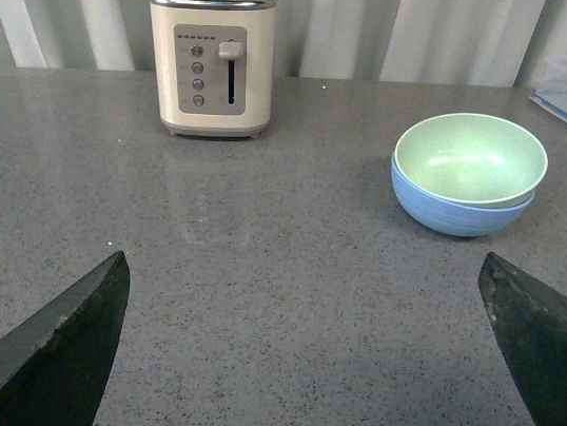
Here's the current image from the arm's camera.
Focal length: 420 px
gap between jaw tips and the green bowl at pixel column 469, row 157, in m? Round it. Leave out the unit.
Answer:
0.42
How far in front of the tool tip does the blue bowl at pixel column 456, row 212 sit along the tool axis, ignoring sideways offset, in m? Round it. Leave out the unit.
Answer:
0.22
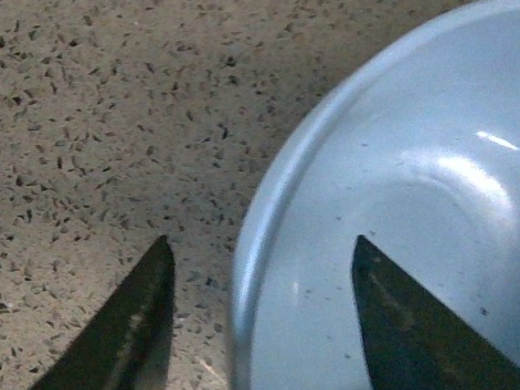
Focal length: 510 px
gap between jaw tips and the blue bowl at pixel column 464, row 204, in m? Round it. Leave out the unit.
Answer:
0.08
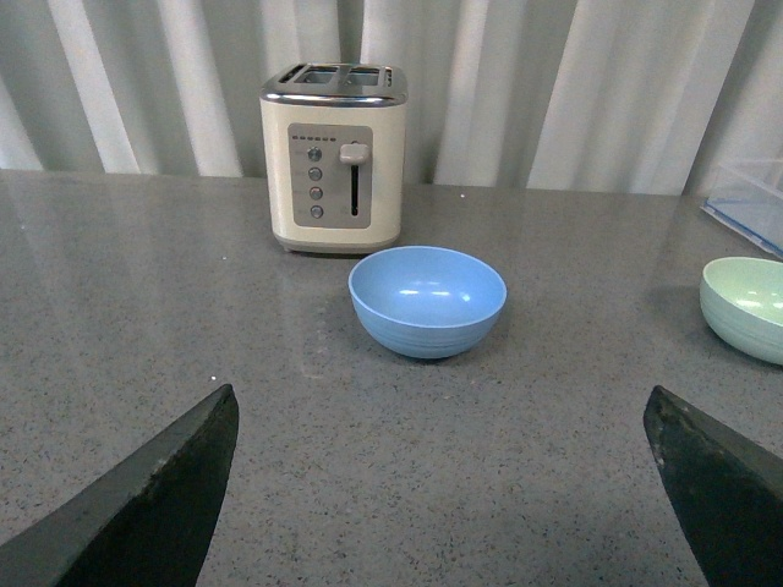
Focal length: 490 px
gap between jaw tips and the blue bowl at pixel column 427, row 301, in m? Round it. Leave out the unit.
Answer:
0.37
